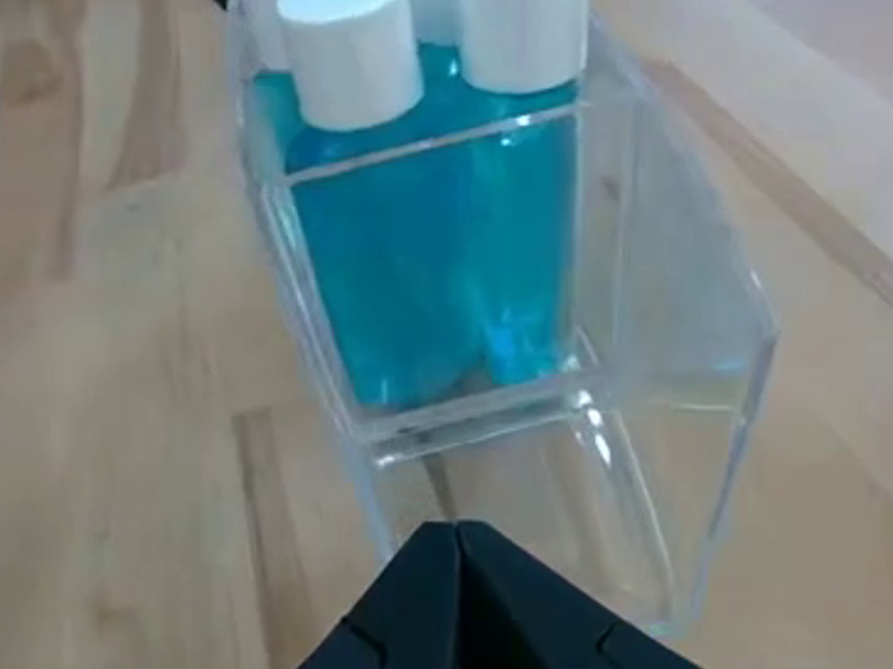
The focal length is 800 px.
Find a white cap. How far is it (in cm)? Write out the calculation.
Pixel: (348, 67)
Edges: (290, 65), (414, 44)
Apparent size = sqrt((414 - 290)^2 + (65 - 44)^2) = 126 px
Actual size: about 2.1 cm
Distance from the camera = focal length * actual size / apparent size = 800 * 2.1 / 126 = 13.3 cm
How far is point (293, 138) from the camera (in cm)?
14.1
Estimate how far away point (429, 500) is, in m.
0.186
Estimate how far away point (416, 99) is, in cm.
13.8
